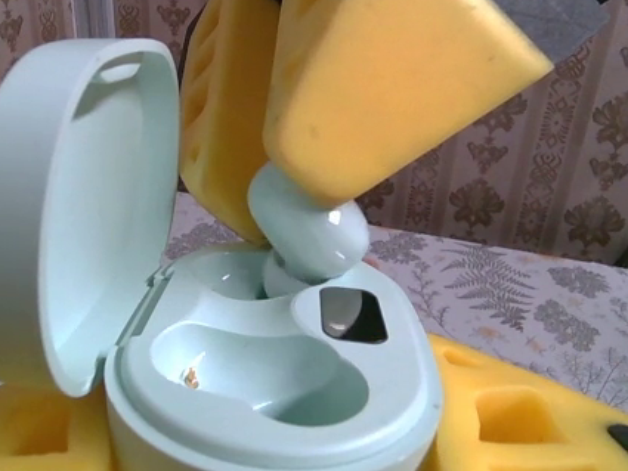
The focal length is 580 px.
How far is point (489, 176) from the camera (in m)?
0.73
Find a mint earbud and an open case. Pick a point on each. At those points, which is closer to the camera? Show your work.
Mint earbud: at (308, 232), depth ≈ 8.5 cm
Open case: at (256, 458), depth ≈ 5.9 cm
Compare the depths: 5.9 < 8.5
Answer: open case
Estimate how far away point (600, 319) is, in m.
0.57
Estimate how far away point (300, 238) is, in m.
0.09
